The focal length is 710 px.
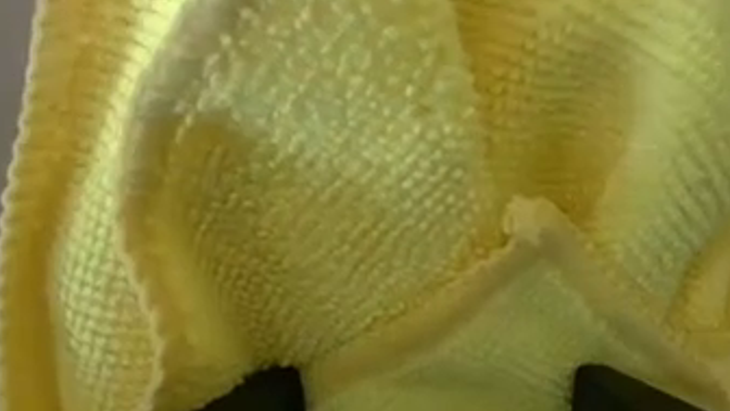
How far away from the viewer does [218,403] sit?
88 millimetres

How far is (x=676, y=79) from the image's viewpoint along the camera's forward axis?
9.3cm

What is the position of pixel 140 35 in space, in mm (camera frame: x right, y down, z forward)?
(-26, -19, 82)

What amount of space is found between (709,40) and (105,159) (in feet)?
0.25

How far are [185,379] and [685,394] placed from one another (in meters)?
0.07

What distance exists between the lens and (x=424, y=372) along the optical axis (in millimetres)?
98

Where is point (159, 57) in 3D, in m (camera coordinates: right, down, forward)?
(-0.023, -0.016, 0.081)

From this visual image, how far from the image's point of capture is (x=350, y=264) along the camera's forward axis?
92mm

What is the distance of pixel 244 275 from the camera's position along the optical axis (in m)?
0.09

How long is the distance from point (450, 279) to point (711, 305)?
45mm

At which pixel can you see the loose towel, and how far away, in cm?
(387, 159), 8.8 cm

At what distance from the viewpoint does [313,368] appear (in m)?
0.10

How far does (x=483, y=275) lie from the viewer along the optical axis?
0.09 metres

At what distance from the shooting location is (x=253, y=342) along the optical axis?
0.309 ft

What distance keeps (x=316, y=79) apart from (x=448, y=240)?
27 millimetres
